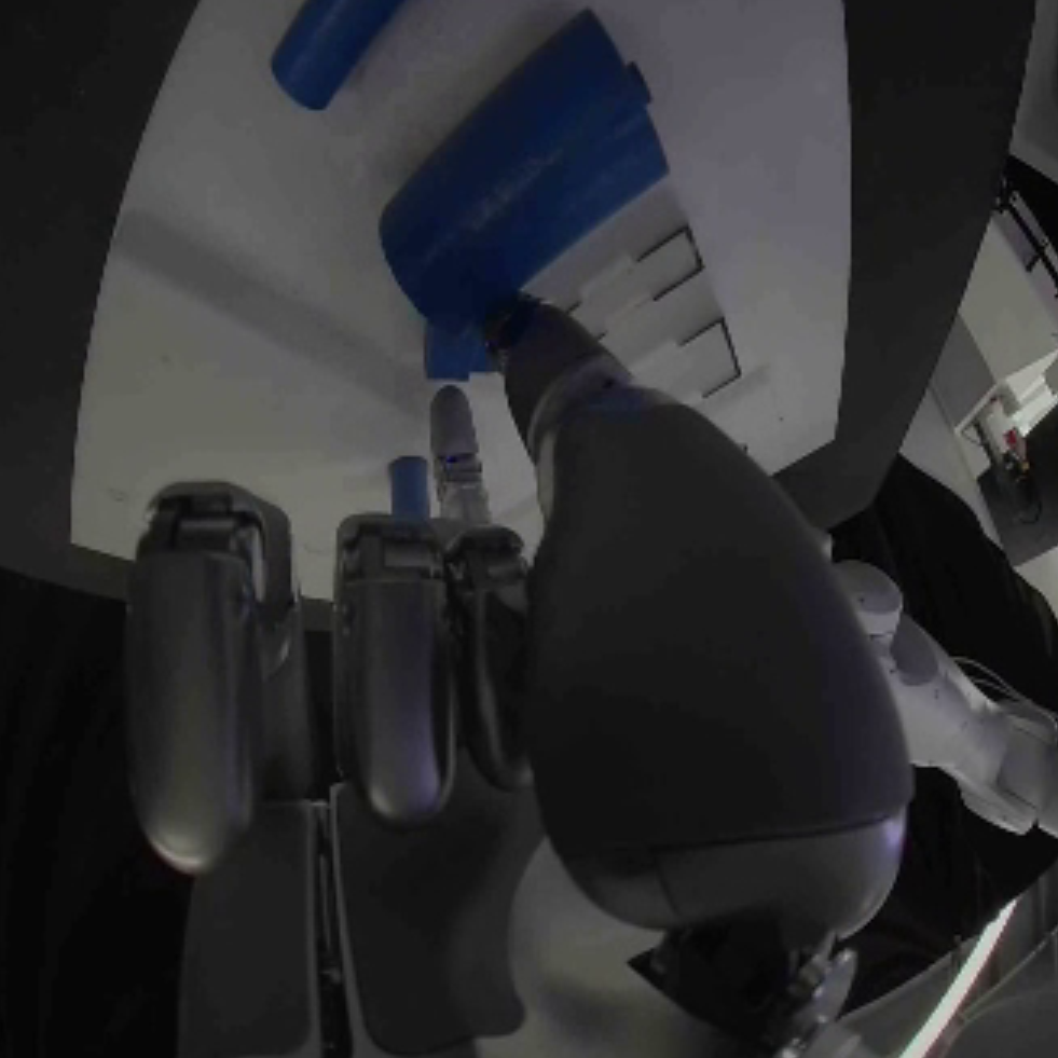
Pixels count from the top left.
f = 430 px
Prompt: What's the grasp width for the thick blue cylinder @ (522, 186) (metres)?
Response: 0.031 m

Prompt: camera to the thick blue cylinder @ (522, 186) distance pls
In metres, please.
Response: 0.080 m

